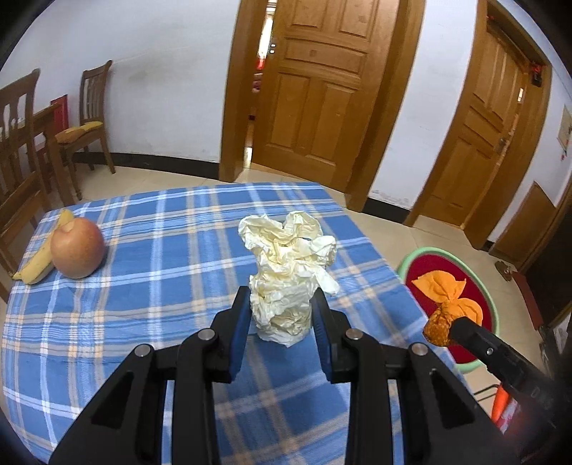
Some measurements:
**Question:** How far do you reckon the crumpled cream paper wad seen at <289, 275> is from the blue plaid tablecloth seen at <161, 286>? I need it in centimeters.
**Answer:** 16.6 centimeters

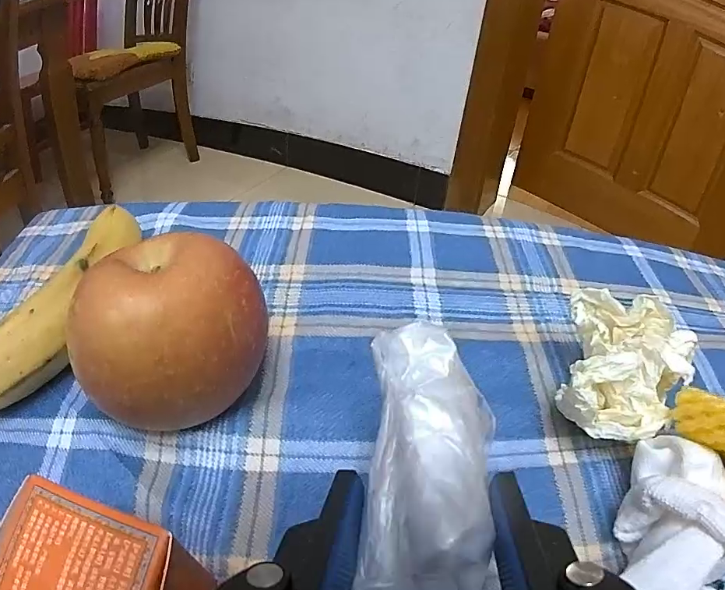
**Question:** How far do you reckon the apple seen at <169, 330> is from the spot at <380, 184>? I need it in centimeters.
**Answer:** 141.5 centimeters

